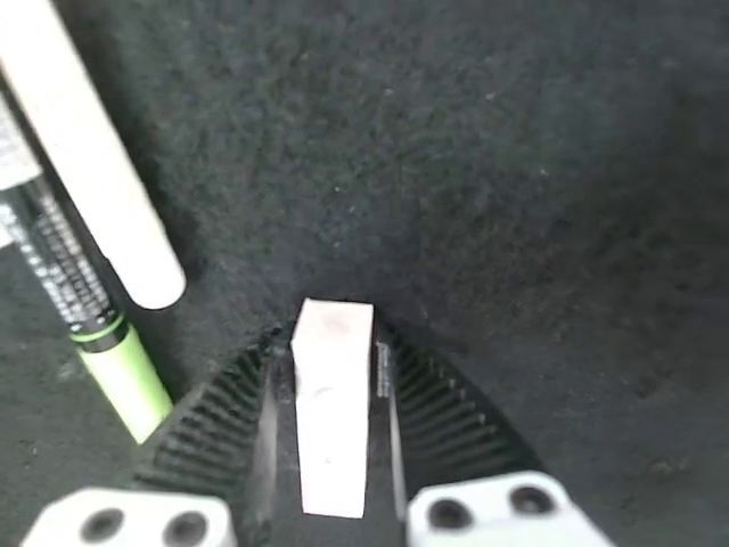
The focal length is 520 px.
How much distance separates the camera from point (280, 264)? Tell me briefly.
It's roughly 11.5 cm from the lens.
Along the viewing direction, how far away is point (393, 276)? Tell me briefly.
Estimated at 11.3 cm.
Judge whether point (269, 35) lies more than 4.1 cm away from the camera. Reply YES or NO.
YES
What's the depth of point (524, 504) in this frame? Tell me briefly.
Roughly 7.9 cm.
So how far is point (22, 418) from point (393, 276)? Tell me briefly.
Somewhere around 12.7 cm.
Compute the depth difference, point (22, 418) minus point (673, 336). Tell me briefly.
Point (22, 418) is farther by 4.5 cm.
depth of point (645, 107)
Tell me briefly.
About 9.0 cm.
